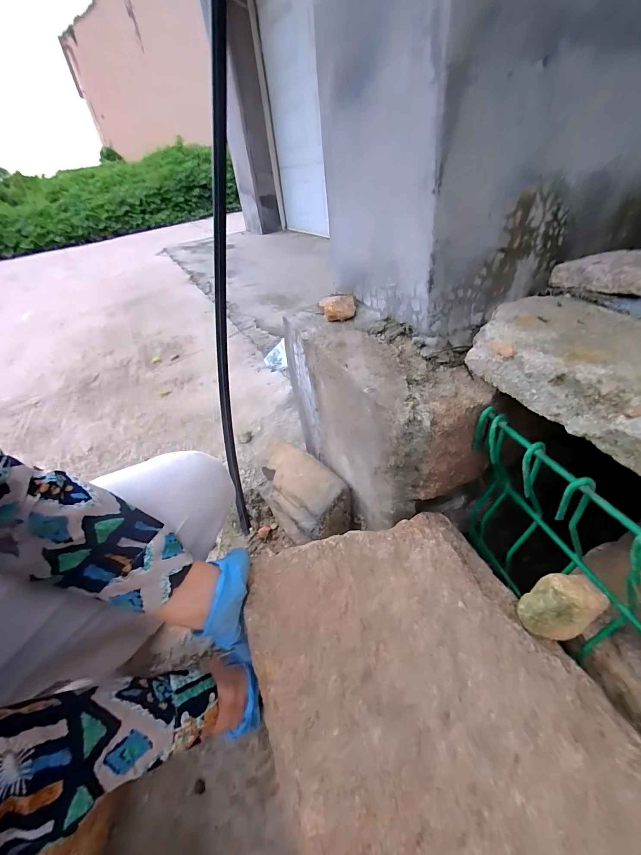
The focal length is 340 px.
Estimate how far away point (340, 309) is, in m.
0.553
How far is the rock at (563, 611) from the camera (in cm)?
32.6
